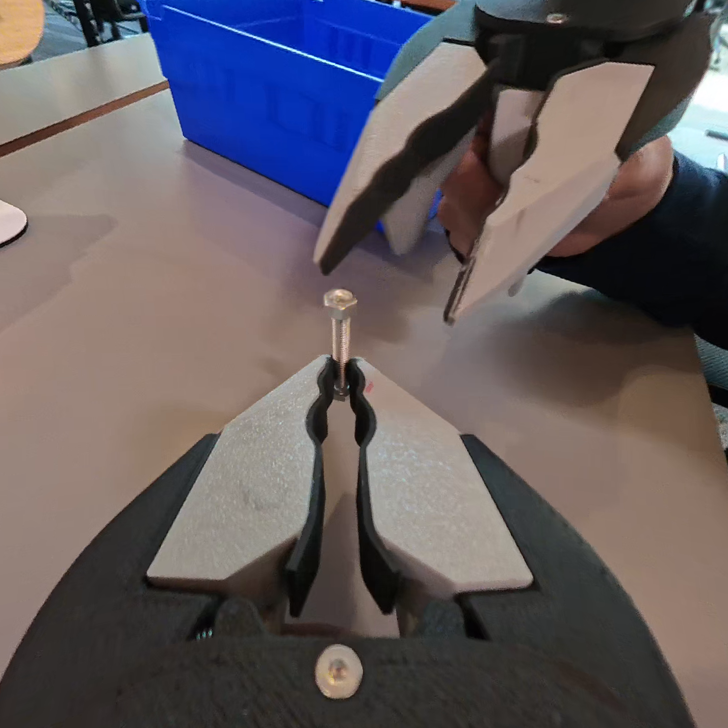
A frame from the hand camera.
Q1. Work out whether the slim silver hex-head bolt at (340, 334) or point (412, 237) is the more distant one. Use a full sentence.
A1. Between the slim silver hex-head bolt at (340, 334) and point (412, 237), the object deeper in the scene is point (412, 237).

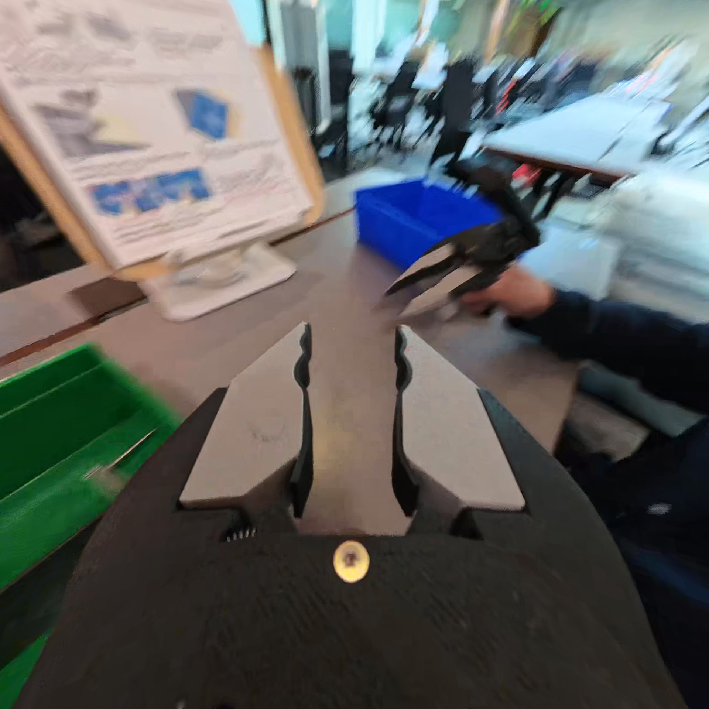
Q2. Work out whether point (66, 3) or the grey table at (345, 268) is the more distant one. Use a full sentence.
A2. Between point (66, 3) and the grey table at (345, 268), the object deeper in the scene is the grey table at (345, 268).

